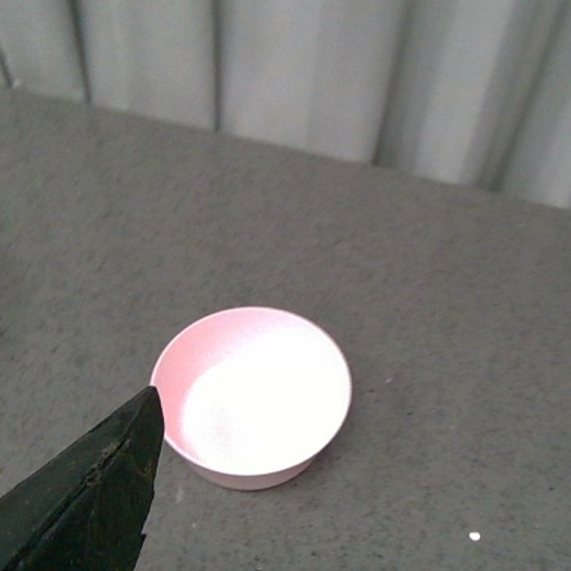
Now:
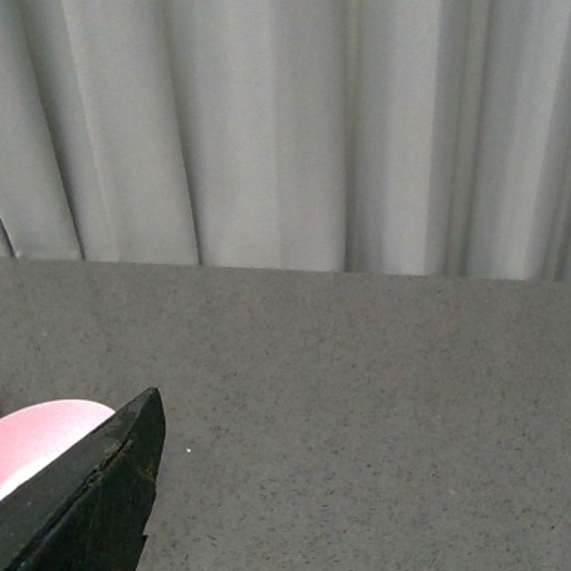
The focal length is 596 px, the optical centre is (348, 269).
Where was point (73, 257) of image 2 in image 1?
[77, 98]
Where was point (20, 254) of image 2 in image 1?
[18, 84]
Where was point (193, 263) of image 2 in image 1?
[208, 127]
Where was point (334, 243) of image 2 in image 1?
[367, 132]
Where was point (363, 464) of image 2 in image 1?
[365, 388]
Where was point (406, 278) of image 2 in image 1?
[438, 184]
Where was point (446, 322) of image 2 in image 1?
[474, 243]
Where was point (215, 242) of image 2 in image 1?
[236, 108]
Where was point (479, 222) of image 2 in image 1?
[529, 136]
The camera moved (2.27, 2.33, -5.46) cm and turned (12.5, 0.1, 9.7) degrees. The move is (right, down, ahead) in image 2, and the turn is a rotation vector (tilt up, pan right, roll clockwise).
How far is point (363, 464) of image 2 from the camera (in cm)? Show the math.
Same point in image 1: (365, 388)
Lens distortion: small
Without the rotation = (365, 388) rotated by (-12.5, -0.1, -9.7) degrees = (398, 526)
Disparity in y = 526 - 464 = 62 px
Pixels from centre = 526 - 269 = 257 px
Depth = (focal length · move down - pixels from centre · move ahead) / disparity = (596 · 2.33 - 257 · (-5.46)) / 62 = (1388.68 - (-1403.22)) / 62 = 2791.9 / 62 = 45.0 cm
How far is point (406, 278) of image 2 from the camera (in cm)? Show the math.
Same point in image 1: (438, 184)
Lens distortion: small
Without the rotation = (438, 184) rotated by (-12.5, -0.1, -9.7) degrees = (432, 300)
Disparity in x = 432 - 406 = 26 px
Pixels from centre = 432 - 348 = 84 px
Depth = (focal length · move right - pixels from centre · move ahead) / disparity = (596 · 2.27 - 84 · (-5.46)) / 26 = (1352.92 - (-458.64)) / 26 = 1811.56 / 26 = 69.7 cm
